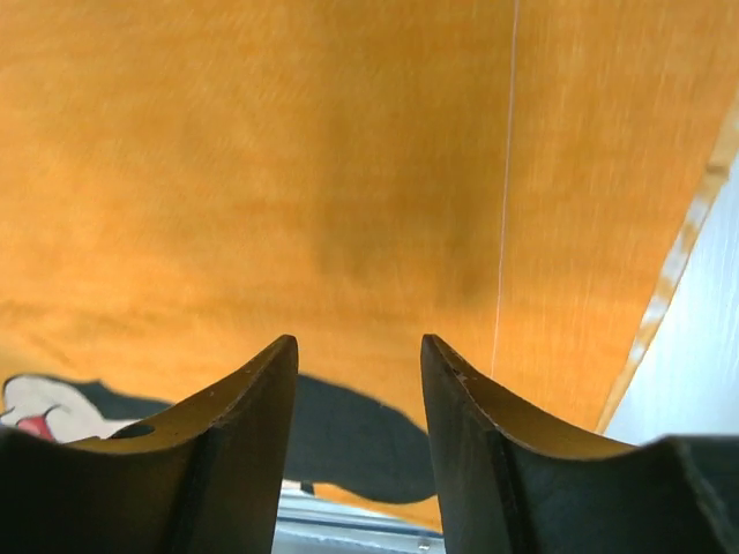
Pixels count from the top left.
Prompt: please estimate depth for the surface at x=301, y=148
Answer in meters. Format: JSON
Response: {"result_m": 0.125}

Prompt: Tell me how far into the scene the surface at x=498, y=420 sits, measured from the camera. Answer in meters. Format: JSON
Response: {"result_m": 0.081}

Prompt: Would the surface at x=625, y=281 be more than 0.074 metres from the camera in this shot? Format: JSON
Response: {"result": true}

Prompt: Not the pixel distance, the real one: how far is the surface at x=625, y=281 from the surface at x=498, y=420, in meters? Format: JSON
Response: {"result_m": 0.082}

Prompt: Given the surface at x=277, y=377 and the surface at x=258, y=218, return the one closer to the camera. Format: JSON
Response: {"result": "surface at x=277, y=377"}

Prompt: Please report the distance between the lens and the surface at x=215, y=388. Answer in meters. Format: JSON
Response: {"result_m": 0.098}

